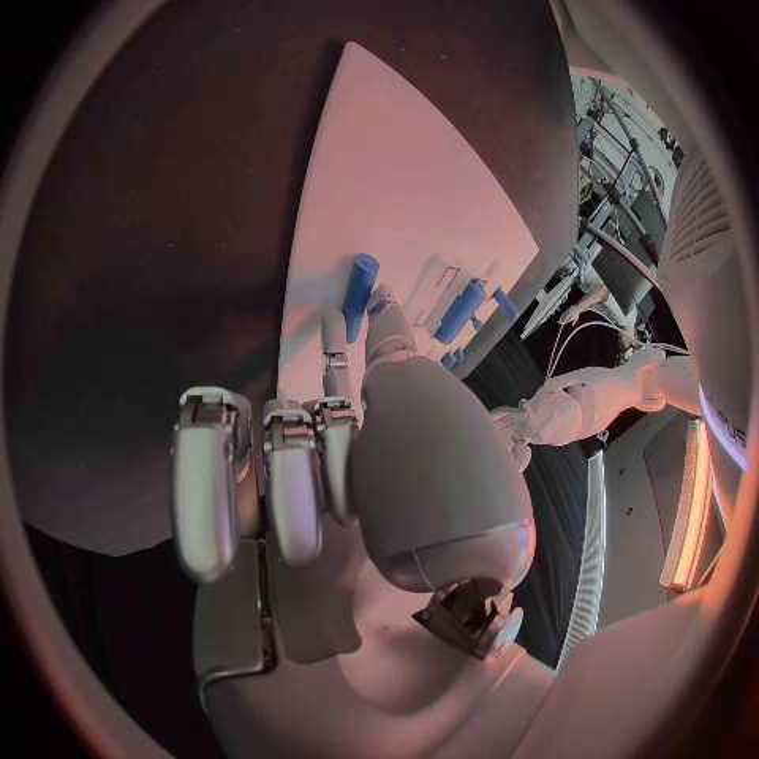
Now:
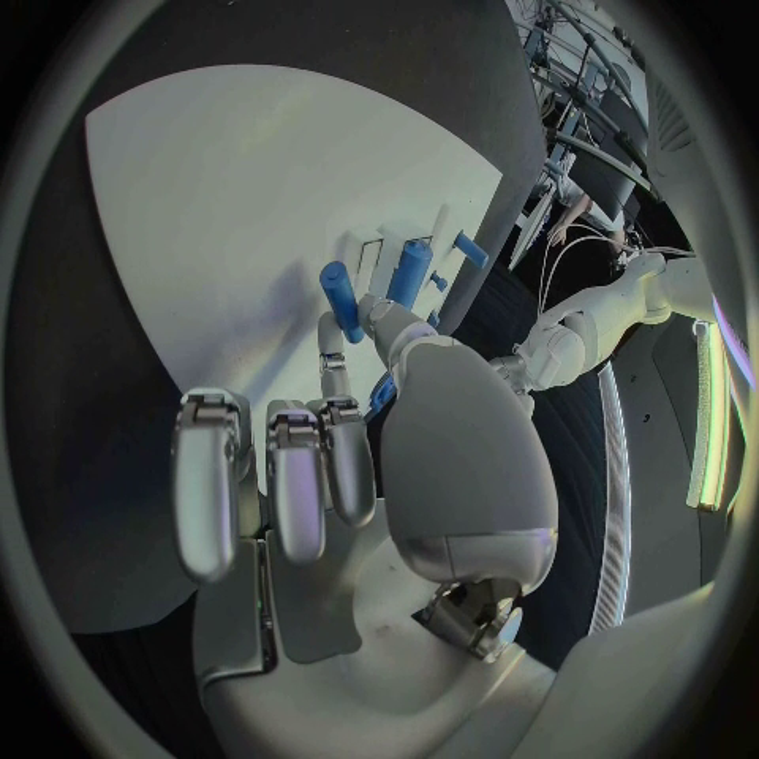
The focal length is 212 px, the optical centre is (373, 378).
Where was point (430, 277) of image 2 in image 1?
[472, 316]
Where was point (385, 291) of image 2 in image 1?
[444, 310]
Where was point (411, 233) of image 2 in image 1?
[474, 272]
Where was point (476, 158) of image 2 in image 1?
[524, 232]
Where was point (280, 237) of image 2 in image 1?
[404, 234]
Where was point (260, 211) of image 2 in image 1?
[403, 208]
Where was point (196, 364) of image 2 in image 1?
[309, 295]
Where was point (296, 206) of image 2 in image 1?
[420, 218]
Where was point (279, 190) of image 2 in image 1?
[417, 201]
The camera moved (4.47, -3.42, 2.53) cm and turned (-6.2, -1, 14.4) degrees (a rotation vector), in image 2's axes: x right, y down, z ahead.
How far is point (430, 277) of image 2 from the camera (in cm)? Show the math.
Same point in image 1: (472, 316)
Lens distortion: too large to triangulate
Depth by eye ≈ 23.5 cm
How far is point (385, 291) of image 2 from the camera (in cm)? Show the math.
Same point in image 1: (444, 310)
Lens distortion: too large to triangulate
Depth by eye ≈ 15.9 cm
